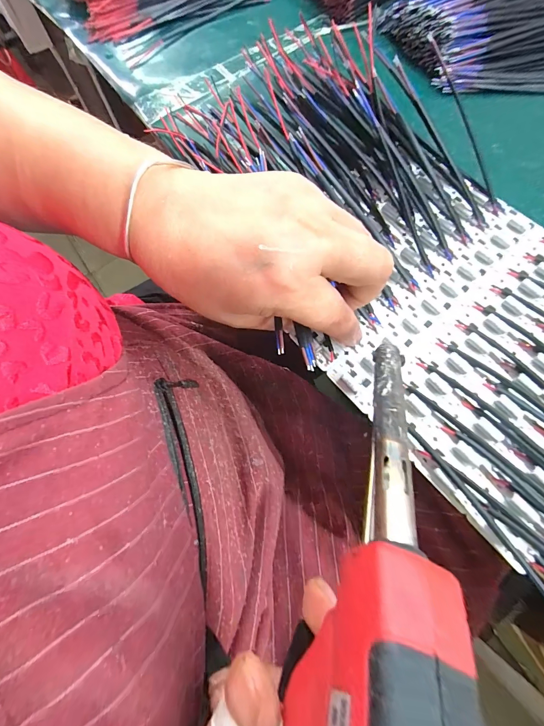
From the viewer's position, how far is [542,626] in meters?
0.835

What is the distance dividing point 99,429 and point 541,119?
1.387ft

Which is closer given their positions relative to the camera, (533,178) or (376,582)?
(376,582)

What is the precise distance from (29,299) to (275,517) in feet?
0.702

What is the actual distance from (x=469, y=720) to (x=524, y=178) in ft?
1.084

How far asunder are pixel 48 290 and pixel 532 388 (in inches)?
10.90

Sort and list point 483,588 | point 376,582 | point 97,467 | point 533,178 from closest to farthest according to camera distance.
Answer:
1. point 376,582
2. point 97,467
3. point 533,178
4. point 483,588

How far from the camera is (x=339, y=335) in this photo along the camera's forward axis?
0.603 ft

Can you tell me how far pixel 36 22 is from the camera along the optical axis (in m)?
0.438

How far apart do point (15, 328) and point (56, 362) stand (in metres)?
0.021

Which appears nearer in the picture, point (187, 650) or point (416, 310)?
point (187, 650)

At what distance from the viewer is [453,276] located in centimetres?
23.4

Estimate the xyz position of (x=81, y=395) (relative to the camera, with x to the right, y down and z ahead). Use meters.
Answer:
(-0.084, 0.012, 0.138)

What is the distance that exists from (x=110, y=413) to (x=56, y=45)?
0.736m

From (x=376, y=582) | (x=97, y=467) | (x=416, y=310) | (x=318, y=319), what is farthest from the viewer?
(x=416, y=310)

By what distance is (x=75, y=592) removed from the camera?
112 mm

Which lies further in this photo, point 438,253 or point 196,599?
point 438,253

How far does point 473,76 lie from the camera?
0.921 ft

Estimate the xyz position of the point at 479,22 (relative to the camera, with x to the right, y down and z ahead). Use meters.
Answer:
(0.184, -0.307, 0.268)

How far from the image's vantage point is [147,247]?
0.510 ft

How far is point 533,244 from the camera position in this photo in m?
0.244

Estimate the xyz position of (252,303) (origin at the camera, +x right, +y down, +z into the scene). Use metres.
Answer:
(-0.010, -0.029, 0.147)

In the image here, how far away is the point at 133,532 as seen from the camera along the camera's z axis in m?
0.142
